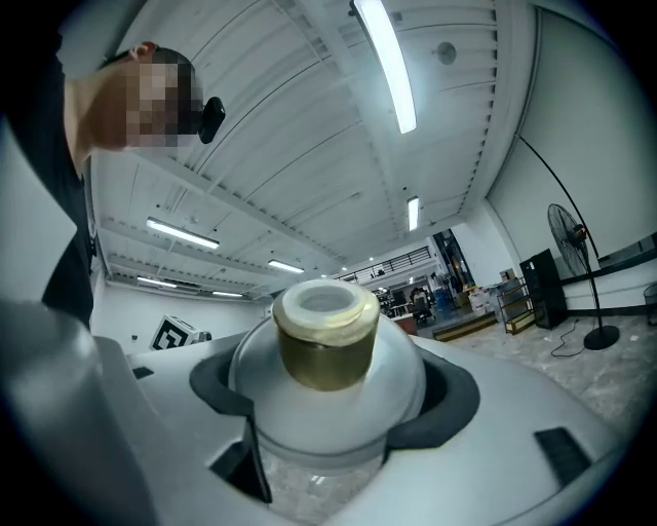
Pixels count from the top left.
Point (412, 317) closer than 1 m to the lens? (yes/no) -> No.
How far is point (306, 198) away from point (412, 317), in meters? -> Around 3.602 m.
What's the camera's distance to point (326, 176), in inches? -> Around 77.1 in.
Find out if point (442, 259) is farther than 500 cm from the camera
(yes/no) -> Yes.
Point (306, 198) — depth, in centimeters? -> Around 229.2 cm.
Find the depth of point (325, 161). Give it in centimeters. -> Around 175.2 cm.
